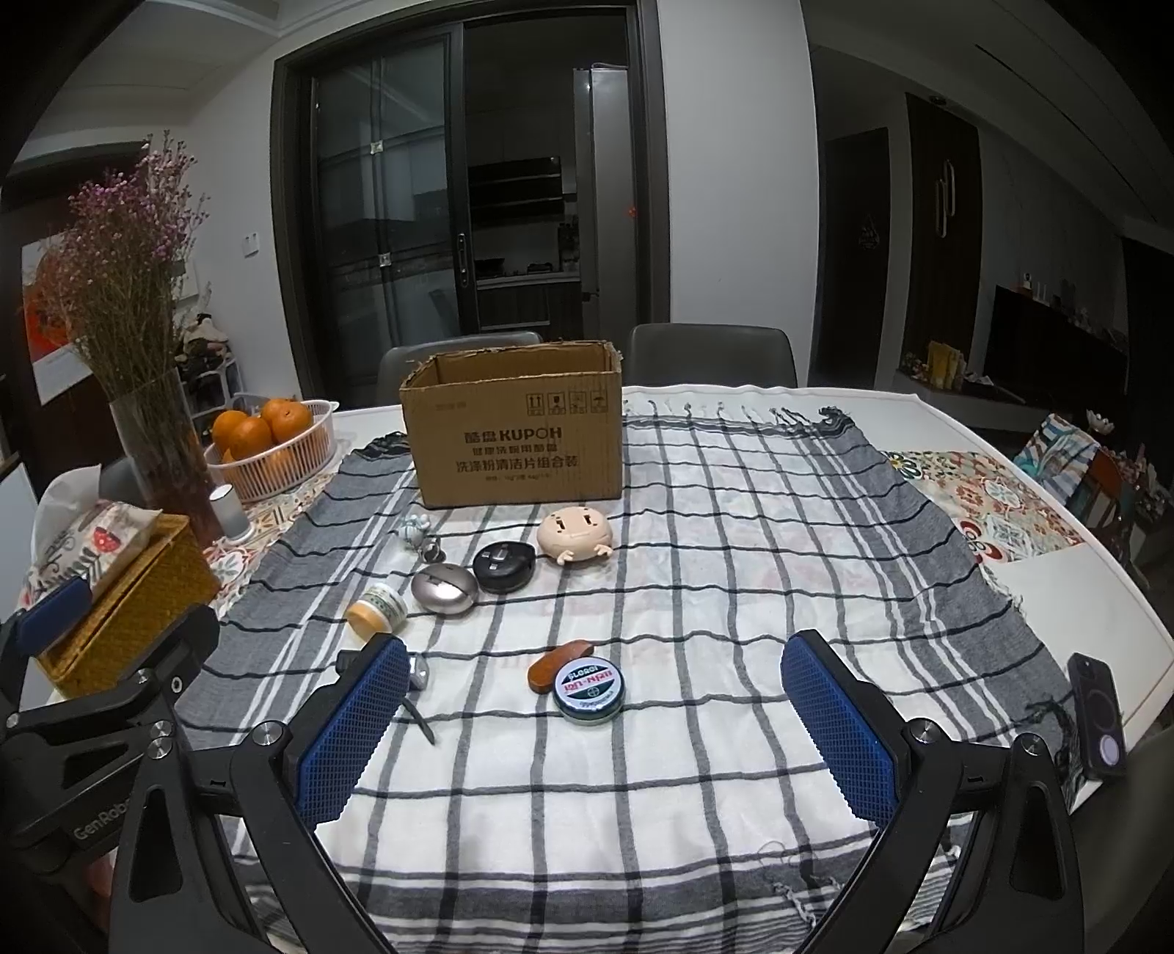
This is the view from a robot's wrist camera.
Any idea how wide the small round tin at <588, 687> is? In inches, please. 1.8
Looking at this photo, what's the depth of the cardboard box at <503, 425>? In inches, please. 18.0
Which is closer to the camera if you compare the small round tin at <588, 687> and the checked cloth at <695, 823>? checked cloth
